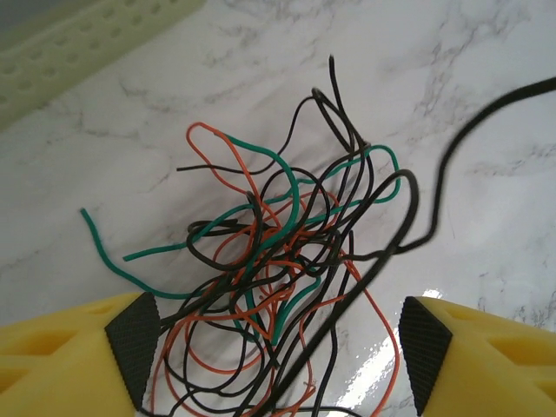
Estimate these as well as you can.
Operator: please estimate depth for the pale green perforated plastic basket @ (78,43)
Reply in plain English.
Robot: The estimated depth of the pale green perforated plastic basket @ (78,43) from the camera is 18.5 cm.
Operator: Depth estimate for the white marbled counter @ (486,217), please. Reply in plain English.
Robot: By my estimate, the white marbled counter @ (486,217) is 23.6 cm from the camera.
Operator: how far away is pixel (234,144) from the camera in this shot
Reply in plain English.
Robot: The range from the camera to pixel (234,144) is 20.1 cm.
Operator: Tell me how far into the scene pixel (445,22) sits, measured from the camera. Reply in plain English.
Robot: Pixel (445,22) has a depth from the camera of 27.8 cm.
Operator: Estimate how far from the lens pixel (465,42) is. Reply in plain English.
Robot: Pixel (465,42) has a depth from the camera of 27.5 cm.
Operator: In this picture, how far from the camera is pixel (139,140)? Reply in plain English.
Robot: Relative to the camera, pixel (139,140) sits at a depth of 21.0 cm.
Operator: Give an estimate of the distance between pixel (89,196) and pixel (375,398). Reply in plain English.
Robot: Measured in 3D, the distance from pixel (89,196) to pixel (375,398) is 20.3 cm.
